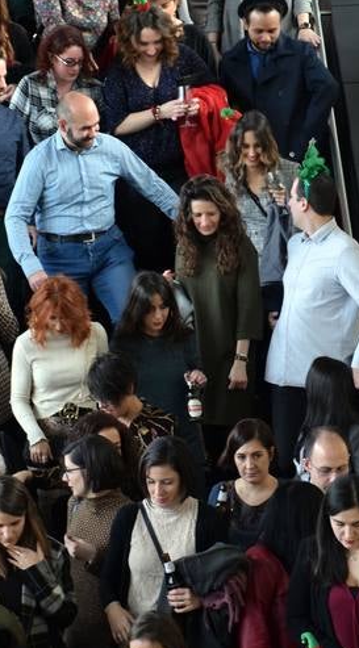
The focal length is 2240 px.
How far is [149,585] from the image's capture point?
8.66 m

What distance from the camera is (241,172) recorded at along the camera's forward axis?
10.6 meters

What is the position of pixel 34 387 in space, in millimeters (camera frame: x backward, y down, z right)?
(-9876, 279, -639)

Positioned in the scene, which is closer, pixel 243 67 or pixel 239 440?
pixel 239 440

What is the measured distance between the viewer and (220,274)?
10207 millimetres

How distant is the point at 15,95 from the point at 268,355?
6.83ft

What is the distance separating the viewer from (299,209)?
9979mm

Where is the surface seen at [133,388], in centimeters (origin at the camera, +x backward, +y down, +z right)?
(-958, 28, -20)

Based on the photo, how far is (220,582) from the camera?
27.3 ft

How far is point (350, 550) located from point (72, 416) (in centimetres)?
192

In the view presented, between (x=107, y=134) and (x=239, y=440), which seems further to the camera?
(x=107, y=134)

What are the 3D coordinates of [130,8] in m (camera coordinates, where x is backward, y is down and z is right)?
(-11.50, -1.61, -0.25)

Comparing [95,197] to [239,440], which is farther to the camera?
[95,197]

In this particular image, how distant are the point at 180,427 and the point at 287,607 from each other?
180cm

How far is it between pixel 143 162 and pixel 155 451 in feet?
9.39

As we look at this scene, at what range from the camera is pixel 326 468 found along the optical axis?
28.8 ft

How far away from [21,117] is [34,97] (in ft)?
0.39

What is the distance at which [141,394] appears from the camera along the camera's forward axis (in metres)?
9.96

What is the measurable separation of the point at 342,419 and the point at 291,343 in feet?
2.58

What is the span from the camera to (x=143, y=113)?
11.3m

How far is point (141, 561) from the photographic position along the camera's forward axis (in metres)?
8.66
